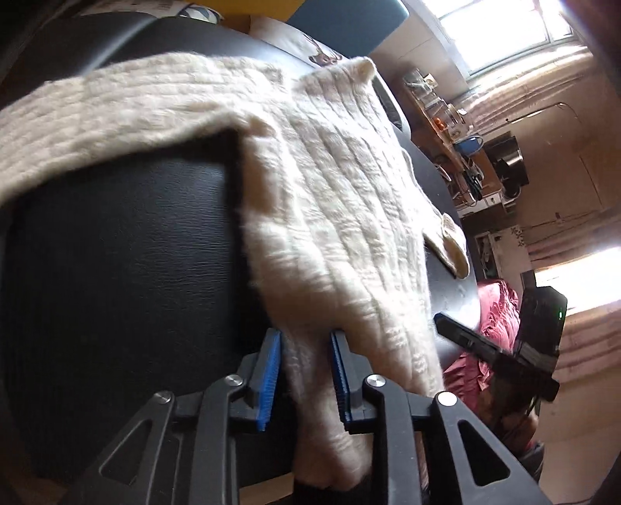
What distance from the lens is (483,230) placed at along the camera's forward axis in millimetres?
2147

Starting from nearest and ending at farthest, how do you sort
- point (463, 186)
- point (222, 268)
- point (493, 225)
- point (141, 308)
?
point (141, 308) < point (222, 268) < point (463, 186) < point (493, 225)

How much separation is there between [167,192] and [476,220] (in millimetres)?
2961

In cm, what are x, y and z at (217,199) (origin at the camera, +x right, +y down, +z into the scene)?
(-6.0, -4.8, 15.0)

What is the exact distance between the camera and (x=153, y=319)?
0.11 metres

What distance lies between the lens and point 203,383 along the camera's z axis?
0.379 feet

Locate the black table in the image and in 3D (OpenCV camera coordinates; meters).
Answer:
[116, 253], at (-0.106, -0.009, 0.102)

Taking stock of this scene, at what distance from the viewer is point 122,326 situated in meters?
0.10

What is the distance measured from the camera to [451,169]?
4.015ft

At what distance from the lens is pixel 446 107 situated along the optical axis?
930mm

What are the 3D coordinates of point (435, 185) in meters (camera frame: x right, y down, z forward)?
(0.360, -0.234, 0.566)

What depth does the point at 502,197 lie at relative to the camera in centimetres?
163.9

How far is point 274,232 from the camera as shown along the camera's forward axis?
0.14m

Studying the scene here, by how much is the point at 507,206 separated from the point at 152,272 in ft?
10.13

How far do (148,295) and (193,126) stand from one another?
12.2 centimetres

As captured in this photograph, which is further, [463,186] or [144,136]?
[463,186]

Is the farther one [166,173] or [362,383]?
[166,173]

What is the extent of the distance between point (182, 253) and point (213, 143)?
0.09 m

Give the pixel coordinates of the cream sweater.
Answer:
[330, 202]
